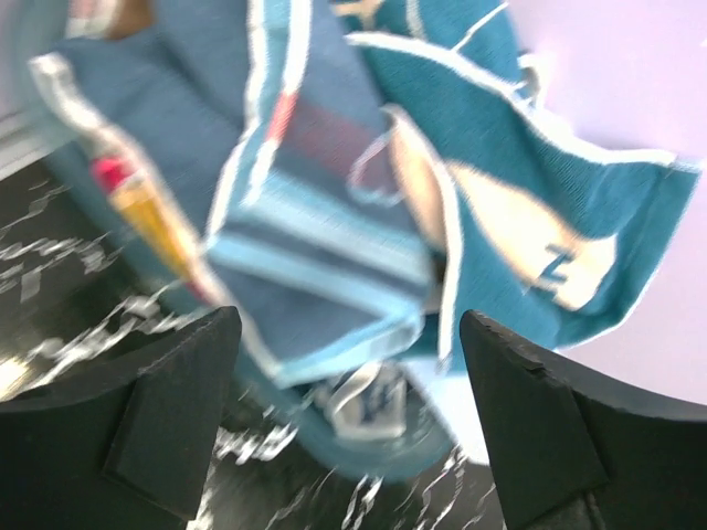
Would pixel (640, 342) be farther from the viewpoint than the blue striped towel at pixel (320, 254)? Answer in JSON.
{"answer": true}
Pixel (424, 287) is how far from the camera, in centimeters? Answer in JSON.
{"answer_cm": 25.6}
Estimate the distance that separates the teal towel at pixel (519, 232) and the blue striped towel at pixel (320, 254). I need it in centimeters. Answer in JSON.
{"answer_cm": 11.6}
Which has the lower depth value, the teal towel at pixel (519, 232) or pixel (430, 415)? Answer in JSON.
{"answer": "teal towel at pixel (519, 232)"}
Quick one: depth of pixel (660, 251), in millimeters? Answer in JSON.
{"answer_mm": 278}
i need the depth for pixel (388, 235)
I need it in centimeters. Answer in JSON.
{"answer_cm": 24.4}
